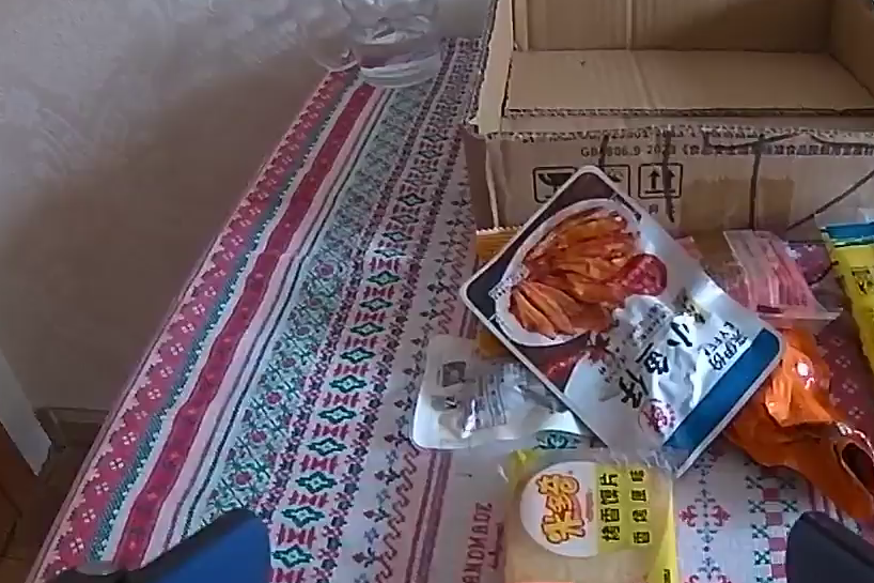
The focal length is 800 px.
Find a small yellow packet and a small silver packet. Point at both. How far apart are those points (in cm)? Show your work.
Small yellow packet: at (593, 564), depth ≈ 24.8 cm
Small silver packet: at (475, 403), depth ≈ 32.0 cm
Offset across the image ≈ 6.2 cm
Depth offset = 32.0 − 24.8 = 7.2 cm
Total distance = √(offset across the image² + depth offset²) = √(6.2² + 7.2²) = 9.5 cm
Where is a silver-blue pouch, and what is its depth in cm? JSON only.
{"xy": [614, 318], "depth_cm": 31.2}
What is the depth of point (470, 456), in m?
0.311
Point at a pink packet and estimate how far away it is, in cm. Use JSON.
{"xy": [775, 275], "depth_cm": 33.0}
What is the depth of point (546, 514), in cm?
26.4
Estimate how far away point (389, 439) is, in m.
0.320
